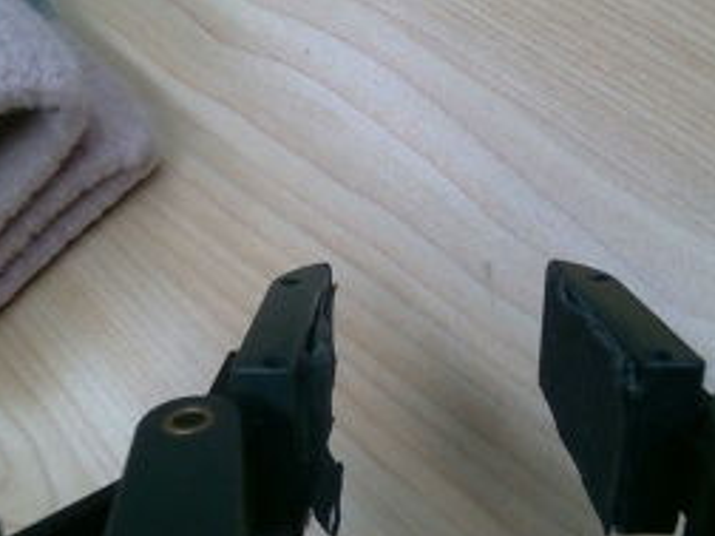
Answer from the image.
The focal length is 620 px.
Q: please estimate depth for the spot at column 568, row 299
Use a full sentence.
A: The distance between the lens and the spot at column 568, row 299 is 3.4 in.
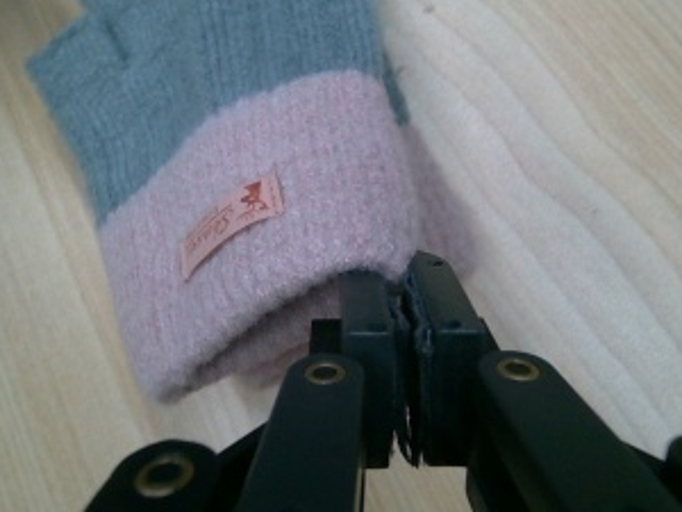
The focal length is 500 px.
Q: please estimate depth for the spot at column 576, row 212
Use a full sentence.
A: The distance between the lens and the spot at column 576, row 212 is 6.1 in.
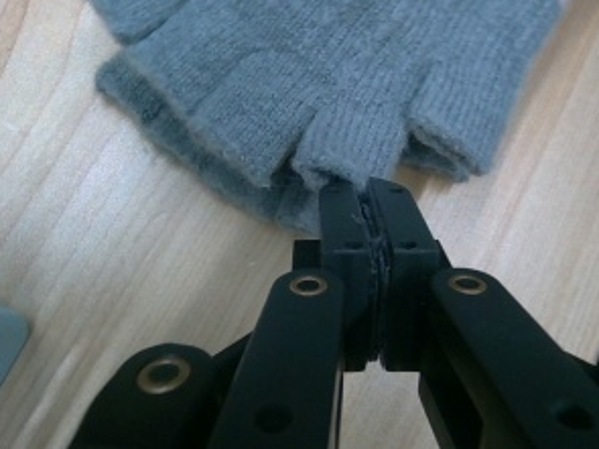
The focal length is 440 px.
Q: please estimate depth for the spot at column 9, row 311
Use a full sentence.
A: The distance between the lens and the spot at column 9, row 311 is 4.7 in.
